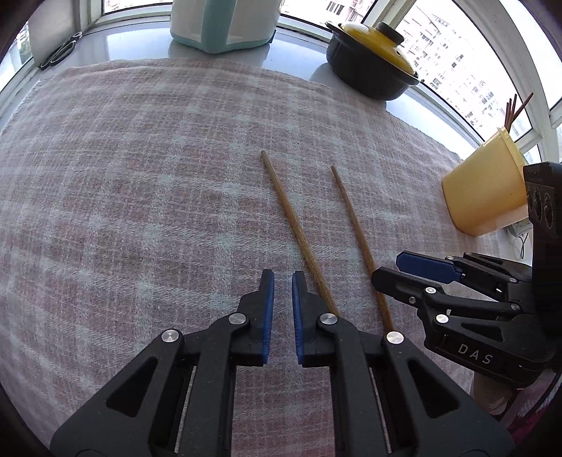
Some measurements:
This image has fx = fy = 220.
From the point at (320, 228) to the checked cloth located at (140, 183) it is 13.9 centimetres.
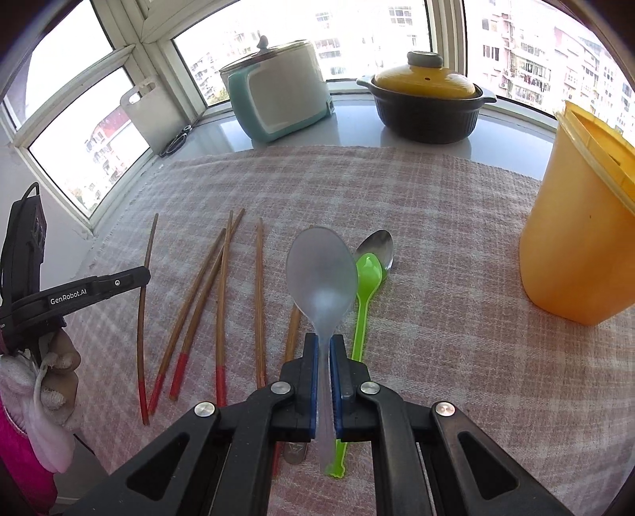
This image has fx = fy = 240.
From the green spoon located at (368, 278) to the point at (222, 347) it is 13.4 centimetres.
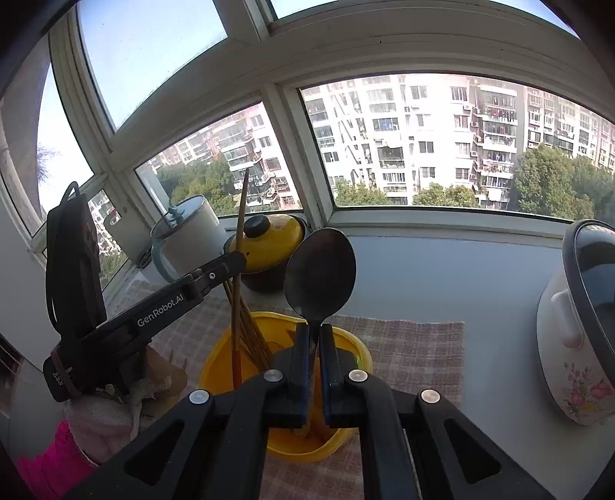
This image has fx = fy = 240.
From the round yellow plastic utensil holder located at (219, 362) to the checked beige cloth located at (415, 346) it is 24.8 centimetres.
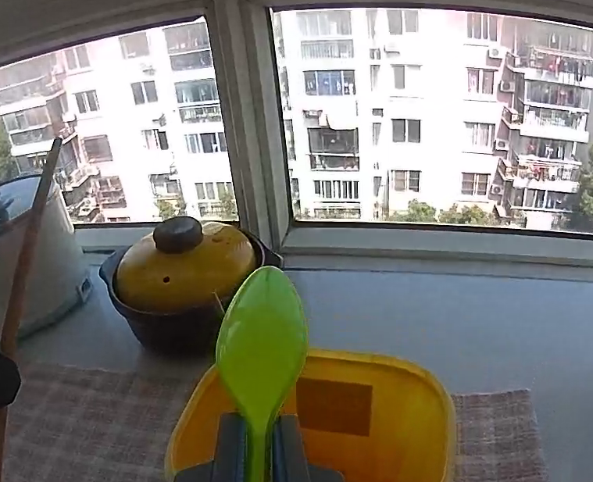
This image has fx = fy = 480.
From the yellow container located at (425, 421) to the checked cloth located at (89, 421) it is 31.8 centimetres.
